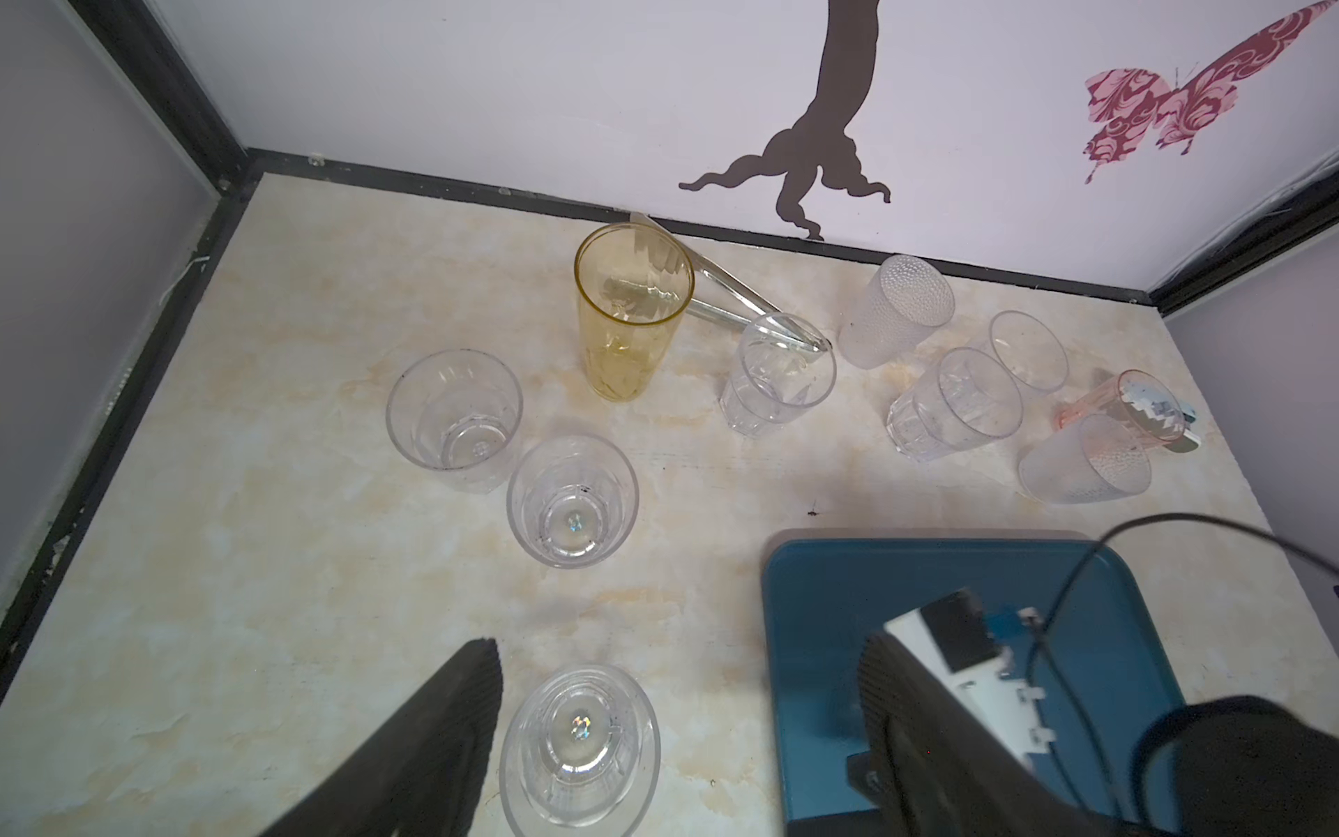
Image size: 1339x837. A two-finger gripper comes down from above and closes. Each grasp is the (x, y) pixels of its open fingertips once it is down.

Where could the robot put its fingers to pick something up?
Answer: [[725, 354], [819, 410]]

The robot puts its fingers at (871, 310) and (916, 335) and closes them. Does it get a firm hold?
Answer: No

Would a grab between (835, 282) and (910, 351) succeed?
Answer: No

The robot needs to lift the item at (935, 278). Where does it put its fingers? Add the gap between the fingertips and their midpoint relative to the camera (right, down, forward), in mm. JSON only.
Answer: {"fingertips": [[863, 276], [937, 343]], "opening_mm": 90, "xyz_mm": [214, -82, 447]}

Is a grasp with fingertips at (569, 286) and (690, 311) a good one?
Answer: Yes

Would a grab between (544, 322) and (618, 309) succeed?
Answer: Yes

